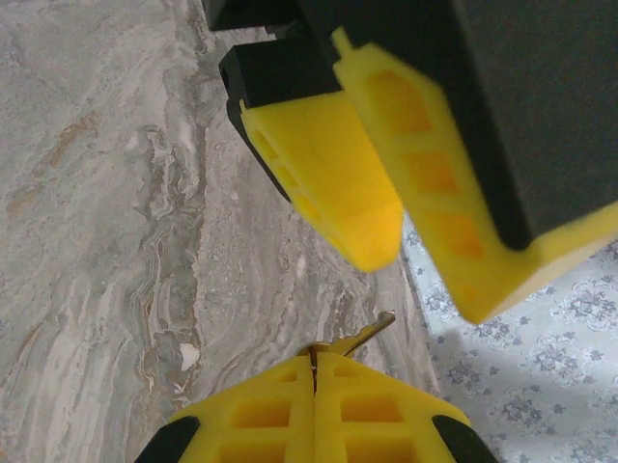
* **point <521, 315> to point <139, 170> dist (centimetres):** 49.9
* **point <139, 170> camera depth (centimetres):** 34.3
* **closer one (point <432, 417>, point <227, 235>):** point <432, 417>
